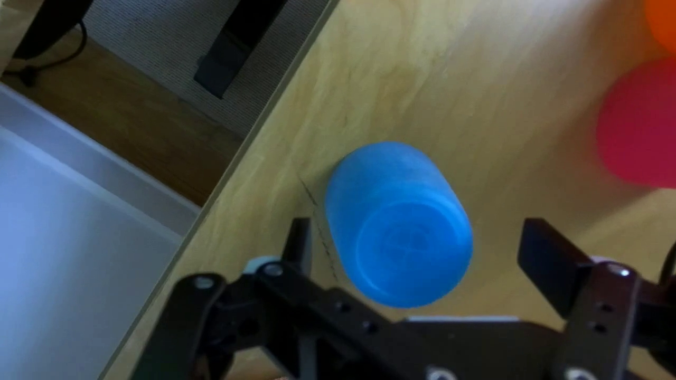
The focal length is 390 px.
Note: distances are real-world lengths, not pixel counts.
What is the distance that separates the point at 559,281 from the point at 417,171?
0.071m

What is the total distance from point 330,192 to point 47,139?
0.939 meters

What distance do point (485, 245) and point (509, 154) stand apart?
6.0 centimetres

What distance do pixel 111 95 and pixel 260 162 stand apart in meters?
0.941

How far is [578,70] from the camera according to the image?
22.7 cm

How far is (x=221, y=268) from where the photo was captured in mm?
253

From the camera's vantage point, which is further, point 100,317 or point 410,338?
point 100,317

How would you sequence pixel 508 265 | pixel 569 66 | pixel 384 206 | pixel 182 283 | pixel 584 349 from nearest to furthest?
pixel 584 349 < pixel 182 283 < pixel 384 206 < pixel 569 66 < pixel 508 265

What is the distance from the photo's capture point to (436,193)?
6.32 inches

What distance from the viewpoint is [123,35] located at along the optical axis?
0.948 meters

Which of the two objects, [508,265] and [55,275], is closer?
[508,265]

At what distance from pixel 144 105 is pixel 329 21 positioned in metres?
0.918

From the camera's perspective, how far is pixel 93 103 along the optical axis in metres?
0.985

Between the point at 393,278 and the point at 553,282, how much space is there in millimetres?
59

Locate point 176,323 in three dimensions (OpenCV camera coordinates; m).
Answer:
(-0.039, 0.031, 0.091)

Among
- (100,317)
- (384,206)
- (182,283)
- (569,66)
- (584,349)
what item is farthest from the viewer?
(100,317)

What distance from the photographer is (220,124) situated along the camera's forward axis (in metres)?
0.993

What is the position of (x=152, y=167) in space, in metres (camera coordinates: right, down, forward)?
(-0.497, -0.064, 1.022)

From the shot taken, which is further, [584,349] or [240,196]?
[240,196]

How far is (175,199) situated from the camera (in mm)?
1012

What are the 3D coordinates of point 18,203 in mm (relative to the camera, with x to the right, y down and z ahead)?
(-623, 24, 749)

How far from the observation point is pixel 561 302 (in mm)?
130

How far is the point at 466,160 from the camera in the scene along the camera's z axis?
23.8 centimetres
